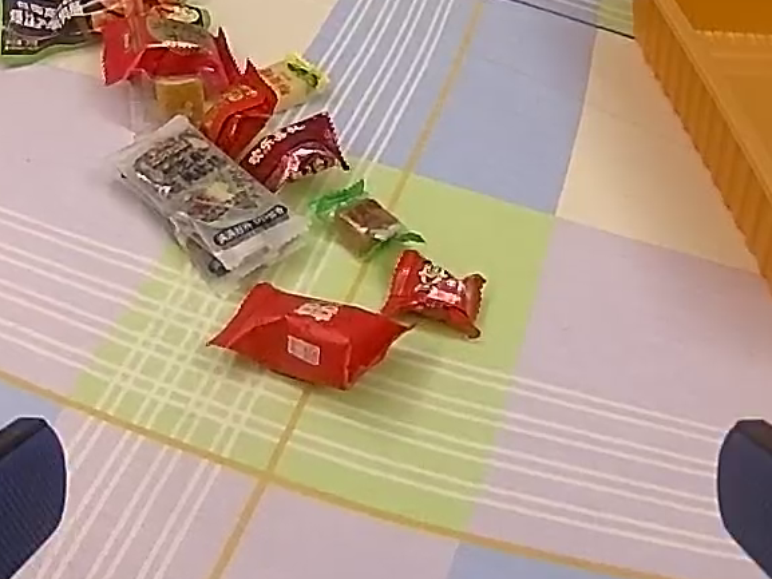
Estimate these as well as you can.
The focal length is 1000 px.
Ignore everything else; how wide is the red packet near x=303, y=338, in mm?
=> 30 mm
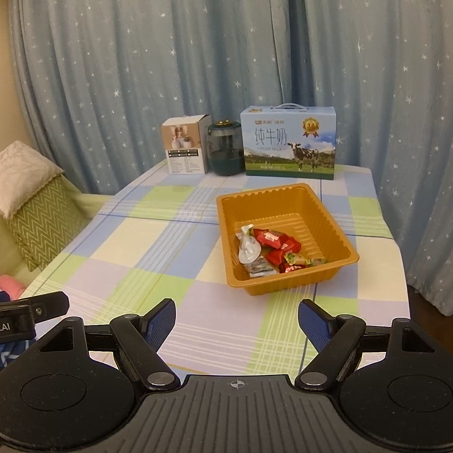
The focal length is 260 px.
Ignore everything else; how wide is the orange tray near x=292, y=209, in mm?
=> 216 mm
